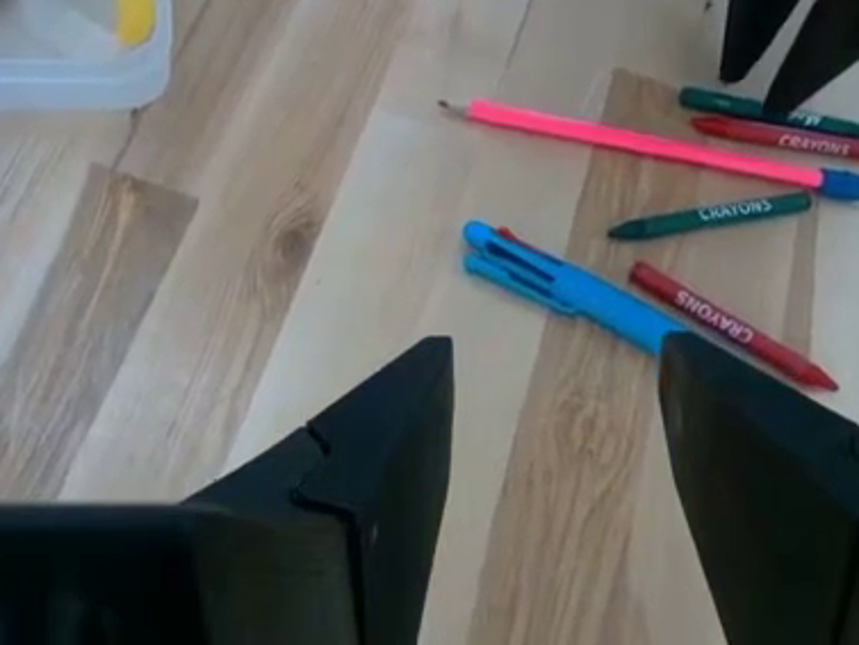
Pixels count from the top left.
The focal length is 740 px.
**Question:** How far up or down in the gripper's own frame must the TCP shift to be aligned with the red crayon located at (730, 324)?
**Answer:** down 0.068 m

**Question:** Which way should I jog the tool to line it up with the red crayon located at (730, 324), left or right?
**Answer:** right

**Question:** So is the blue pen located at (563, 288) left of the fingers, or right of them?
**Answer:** right

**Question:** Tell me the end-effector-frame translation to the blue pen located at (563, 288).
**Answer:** right 0.014 m; down 0.050 m; forward 0.146 m

